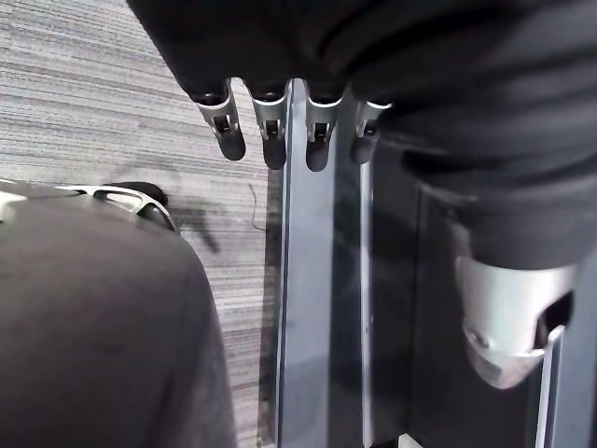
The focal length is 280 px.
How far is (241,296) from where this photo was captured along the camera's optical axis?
643 millimetres

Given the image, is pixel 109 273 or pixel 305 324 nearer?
pixel 109 273

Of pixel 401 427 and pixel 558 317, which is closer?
pixel 558 317

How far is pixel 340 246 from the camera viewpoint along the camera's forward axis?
57.5cm

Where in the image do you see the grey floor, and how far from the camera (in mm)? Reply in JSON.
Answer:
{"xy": [92, 92], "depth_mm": 514}

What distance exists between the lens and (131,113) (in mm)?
540

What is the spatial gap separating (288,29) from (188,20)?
2.3cm

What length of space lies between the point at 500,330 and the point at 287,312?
47.7 cm

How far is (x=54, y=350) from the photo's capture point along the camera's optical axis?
9.1 cm

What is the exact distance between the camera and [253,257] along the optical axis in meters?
0.65

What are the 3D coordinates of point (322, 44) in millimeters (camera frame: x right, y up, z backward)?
(4, 43, -65)

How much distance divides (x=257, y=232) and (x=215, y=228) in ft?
0.30

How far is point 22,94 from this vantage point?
0.47 m

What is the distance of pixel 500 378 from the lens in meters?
0.10

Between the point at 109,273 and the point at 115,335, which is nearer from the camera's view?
the point at 115,335

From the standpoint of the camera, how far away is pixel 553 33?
4.2cm

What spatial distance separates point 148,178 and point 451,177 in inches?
23.75

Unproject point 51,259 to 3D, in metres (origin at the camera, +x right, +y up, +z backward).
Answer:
(-0.115, -0.012, -0.129)
